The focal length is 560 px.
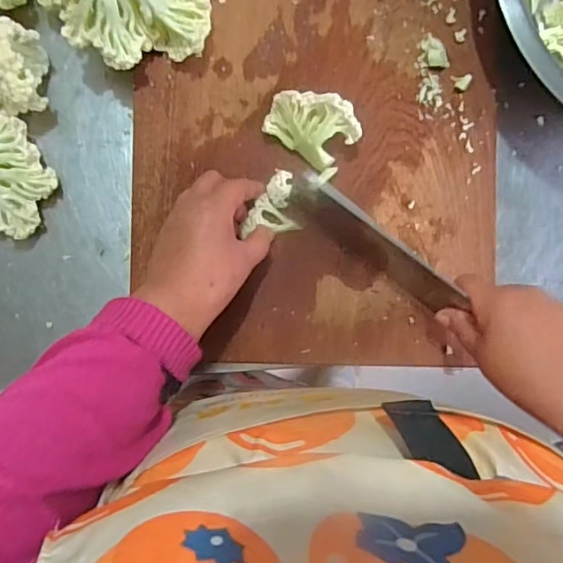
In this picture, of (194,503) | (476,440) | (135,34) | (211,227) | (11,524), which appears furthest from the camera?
(135,34)

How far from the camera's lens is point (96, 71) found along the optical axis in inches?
21.07

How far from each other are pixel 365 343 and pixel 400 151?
0.174 m

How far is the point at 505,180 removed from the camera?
1.762ft

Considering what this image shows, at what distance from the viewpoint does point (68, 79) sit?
0.536m

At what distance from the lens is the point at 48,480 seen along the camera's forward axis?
29.1 cm

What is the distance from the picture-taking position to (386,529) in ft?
0.662

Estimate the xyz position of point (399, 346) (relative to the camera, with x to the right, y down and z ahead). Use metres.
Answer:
(0.104, 0.057, 0.506)

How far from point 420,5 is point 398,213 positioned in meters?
0.187

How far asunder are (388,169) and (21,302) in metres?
0.369

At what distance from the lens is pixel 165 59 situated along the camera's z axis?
0.504m

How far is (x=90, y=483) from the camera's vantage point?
0.315 m

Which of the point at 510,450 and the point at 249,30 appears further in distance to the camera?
the point at 249,30

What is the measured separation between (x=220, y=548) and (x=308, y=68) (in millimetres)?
428

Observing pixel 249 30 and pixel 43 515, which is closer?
pixel 43 515

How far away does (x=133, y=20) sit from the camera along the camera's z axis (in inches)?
18.38

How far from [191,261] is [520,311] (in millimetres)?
230

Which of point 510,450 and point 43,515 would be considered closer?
point 43,515

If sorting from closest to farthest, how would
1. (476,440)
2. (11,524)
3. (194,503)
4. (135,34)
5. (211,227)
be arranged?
(194,503)
(11,524)
(476,440)
(211,227)
(135,34)

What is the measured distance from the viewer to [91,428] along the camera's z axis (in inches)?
12.68

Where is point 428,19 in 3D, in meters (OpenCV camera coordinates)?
(0.130, -0.234, 0.504)

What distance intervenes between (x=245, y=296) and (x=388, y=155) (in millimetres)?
180

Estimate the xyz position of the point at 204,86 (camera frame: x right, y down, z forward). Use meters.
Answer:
(-0.071, -0.178, 0.507)
